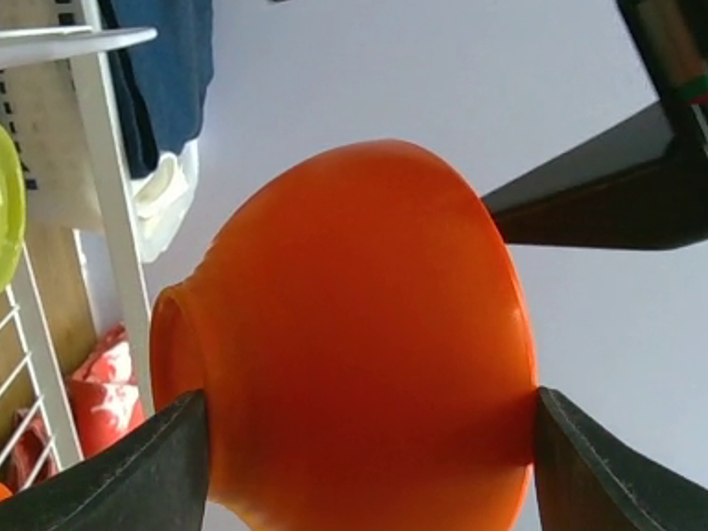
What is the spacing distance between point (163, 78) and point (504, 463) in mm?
423

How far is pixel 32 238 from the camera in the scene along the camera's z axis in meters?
0.535

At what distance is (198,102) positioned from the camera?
0.548 metres

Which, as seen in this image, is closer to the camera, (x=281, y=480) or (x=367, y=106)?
(x=281, y=480)

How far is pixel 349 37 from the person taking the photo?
627 millimetres

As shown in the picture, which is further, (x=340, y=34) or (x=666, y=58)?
(x=340, y=34)

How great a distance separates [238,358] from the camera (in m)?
0.143

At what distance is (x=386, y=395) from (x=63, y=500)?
0.205ft

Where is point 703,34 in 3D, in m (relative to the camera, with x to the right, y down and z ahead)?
(0.072, -0.048, 0.146)

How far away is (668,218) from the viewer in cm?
16.4

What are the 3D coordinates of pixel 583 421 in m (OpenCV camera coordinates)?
(0.038, 0.026, 0.117)

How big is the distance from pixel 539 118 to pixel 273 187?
54.4cm

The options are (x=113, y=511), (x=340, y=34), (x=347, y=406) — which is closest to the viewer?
(x=113, y=511)

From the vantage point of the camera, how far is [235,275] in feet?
0.490

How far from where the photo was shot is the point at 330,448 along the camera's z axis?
0.138m

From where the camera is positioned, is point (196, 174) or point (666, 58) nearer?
point (666, 58)

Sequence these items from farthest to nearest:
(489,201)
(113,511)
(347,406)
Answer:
(489,201)
(347,406)
(113,511)

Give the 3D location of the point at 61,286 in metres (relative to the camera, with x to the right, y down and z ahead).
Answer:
(-0.230, 0.017, 0.586)

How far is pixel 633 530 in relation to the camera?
77mm

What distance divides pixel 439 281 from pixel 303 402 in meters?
0.035

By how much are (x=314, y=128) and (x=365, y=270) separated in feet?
1.715

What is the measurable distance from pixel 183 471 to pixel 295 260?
0.149 ft

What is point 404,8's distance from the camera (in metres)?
0.623
